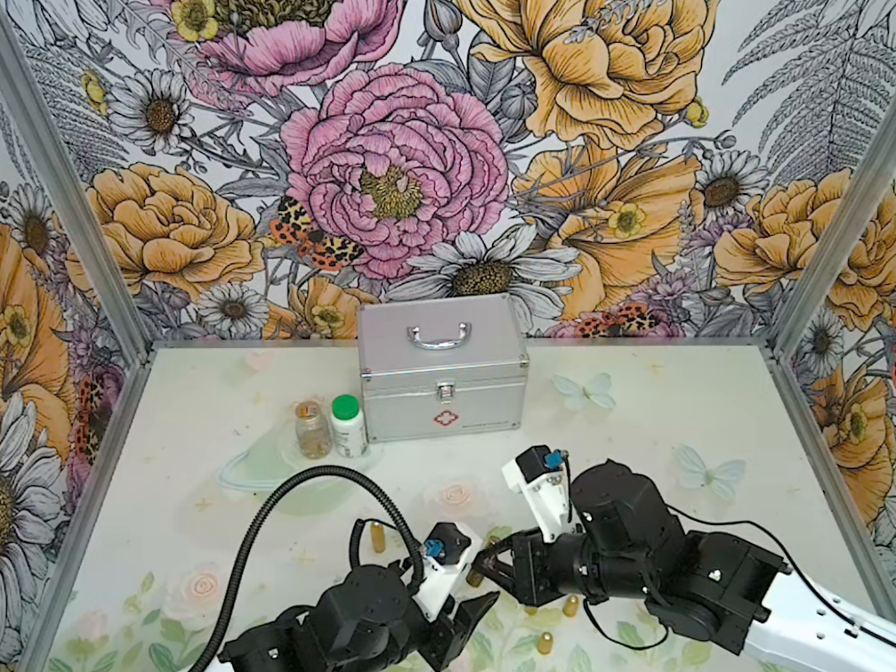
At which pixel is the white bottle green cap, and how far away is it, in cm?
(347, 410), 101.7 cm
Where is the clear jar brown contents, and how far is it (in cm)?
(313, 435), 105.5 cm
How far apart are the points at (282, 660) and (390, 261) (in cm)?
73.2
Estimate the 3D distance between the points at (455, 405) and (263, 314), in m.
0.422
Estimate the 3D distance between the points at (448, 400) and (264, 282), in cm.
40.4
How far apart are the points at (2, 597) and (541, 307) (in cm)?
93.5
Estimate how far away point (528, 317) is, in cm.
124.5
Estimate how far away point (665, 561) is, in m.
0.561
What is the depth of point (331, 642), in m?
0.548
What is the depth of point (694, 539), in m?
0.587
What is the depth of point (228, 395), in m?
1.163
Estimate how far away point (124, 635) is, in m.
0.900
